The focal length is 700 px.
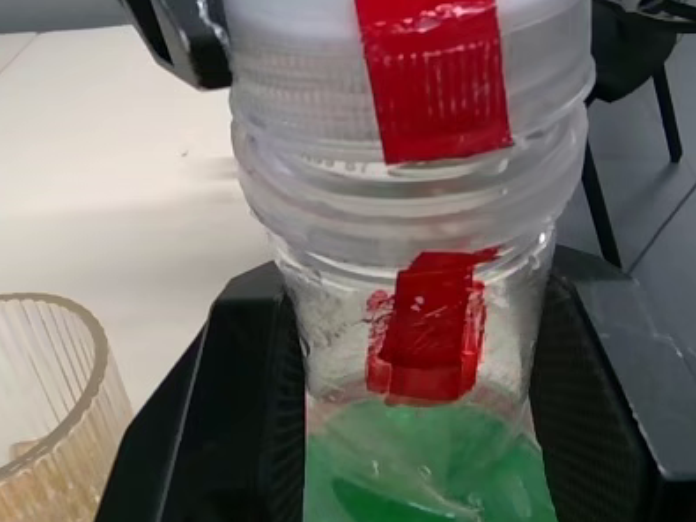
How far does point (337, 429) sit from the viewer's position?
8.9cm

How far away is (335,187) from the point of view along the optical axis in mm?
62

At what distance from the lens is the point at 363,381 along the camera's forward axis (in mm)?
80

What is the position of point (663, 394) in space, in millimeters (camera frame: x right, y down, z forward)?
(28, 12, 62)

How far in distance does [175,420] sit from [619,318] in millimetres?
44

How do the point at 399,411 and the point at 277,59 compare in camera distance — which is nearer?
the point at 277,59

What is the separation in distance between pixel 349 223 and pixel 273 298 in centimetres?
1.8

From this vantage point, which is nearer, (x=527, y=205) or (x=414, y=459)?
(x=527, y=205)

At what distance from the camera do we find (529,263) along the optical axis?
0.237 ft

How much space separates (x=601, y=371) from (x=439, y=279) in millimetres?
17

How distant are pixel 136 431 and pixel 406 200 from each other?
3.3 centimetres

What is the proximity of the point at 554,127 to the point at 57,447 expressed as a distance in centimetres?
14.6

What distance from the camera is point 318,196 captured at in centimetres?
6.4

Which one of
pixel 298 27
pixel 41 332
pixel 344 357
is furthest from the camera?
pixel 41 332

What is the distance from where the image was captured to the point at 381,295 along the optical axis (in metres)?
0.070

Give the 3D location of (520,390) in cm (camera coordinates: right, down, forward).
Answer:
(2.1, 1.6, 8.6)

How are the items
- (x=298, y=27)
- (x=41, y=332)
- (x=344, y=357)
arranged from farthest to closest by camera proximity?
1. (x=41, y=332)
2. (x=344, y=357)
3. (x=298, y=27)

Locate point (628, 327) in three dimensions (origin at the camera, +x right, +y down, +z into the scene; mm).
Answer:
(28, 6, 69)

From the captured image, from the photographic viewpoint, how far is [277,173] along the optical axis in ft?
0.211

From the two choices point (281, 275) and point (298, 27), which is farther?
point (281, 275)

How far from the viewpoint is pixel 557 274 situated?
0.078 m

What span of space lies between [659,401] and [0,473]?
0.485 feet

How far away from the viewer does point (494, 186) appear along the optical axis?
6.2 cm
